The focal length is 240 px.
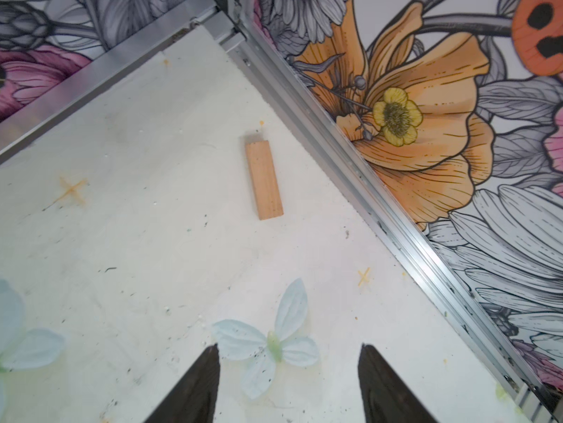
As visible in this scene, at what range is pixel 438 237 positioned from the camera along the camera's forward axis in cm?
32.9

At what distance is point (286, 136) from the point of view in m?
0.275

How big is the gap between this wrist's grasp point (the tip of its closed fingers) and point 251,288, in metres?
0.160

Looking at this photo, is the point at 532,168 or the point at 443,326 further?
the point at 443,326

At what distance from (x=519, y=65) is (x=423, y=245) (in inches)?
9.23

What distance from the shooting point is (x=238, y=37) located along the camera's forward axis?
296mm

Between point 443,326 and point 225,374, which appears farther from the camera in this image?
point 443,326

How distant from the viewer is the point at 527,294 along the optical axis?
272 mm

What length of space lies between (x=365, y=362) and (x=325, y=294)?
183 mm

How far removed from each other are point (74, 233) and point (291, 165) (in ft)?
0.711

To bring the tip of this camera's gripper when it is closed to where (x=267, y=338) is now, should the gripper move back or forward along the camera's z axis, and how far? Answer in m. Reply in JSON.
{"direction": "forward", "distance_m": 0.151}

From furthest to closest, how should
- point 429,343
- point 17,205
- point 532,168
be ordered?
point 429,343 → point 17,205 → point 532,168

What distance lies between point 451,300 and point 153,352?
1.192 ft

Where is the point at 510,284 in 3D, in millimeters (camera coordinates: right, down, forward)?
(290, 87, 284)

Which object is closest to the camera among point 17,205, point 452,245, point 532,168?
point 532,168

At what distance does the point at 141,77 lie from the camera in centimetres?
25.3

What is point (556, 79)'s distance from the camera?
0.151 metres

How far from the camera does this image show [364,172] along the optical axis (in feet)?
1.107

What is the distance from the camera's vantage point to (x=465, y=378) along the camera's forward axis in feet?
0.924

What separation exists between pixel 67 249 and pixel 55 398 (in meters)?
0.120

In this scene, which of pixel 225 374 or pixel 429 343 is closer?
pixel 225 374

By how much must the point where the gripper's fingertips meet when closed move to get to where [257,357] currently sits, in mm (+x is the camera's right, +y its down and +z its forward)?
(-27, 86, 147)

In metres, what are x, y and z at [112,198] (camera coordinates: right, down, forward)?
(-0.161, -0.011, 0.233)

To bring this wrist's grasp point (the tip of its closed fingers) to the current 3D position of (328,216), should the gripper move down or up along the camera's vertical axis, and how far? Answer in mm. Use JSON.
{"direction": "up", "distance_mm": 48}

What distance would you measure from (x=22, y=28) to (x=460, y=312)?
1.755 feet

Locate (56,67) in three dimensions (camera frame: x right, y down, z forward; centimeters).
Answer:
(-21.5, -13.0, 24.3)

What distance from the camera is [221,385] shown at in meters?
0.229
